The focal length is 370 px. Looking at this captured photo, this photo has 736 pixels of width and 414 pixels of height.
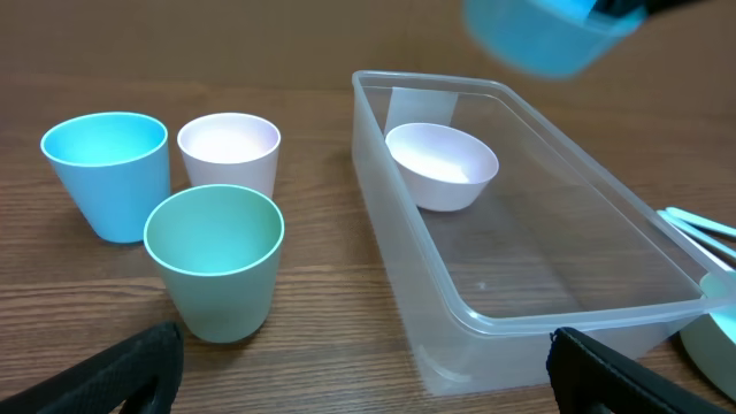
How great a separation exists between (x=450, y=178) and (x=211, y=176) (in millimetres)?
254

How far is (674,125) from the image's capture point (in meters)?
0.714

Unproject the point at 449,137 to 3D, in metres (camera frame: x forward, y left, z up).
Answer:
(0.436, -0.093, 0.082)

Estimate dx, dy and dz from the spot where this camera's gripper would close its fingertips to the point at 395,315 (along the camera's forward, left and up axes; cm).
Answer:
(19.1, -2.0, -4.9)

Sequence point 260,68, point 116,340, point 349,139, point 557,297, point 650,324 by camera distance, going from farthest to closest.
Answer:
point 260,68, point 349,139, point 557,297, point 116,340, point 650,324

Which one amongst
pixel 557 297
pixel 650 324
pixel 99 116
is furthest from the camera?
pixel 557 297

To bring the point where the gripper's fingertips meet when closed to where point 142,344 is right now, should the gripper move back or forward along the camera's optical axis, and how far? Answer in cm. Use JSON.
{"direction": "back", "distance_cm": 1.7}

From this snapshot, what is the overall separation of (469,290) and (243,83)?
45.3 centimetres

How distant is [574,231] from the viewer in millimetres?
331

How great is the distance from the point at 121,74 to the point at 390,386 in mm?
554

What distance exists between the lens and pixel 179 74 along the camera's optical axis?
1.768ft

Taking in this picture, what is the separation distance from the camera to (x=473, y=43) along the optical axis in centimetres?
59.5

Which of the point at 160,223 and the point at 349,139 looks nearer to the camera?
the point at 160,223

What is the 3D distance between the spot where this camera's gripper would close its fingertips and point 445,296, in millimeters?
106

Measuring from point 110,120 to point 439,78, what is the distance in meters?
0.319

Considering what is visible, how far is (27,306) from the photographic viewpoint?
0.811ft

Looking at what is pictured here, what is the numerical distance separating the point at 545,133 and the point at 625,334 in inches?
8.58

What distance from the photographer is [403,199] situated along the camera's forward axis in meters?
0.251

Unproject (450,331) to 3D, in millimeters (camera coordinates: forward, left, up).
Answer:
(193, -42, -64)

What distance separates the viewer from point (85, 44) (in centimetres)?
49.3

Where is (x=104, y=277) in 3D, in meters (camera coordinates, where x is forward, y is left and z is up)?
(0.273, 0.196, -0.052)

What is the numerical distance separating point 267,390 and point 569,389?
19.3 cm

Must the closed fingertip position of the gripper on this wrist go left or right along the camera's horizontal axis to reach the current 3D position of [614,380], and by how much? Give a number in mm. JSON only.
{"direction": "right", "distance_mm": 48}

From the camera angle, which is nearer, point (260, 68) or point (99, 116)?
point (99, 116)

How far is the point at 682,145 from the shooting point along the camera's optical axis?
25.25 inches

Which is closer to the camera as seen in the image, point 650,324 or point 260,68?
point 650,324

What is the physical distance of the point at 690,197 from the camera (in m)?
0.502
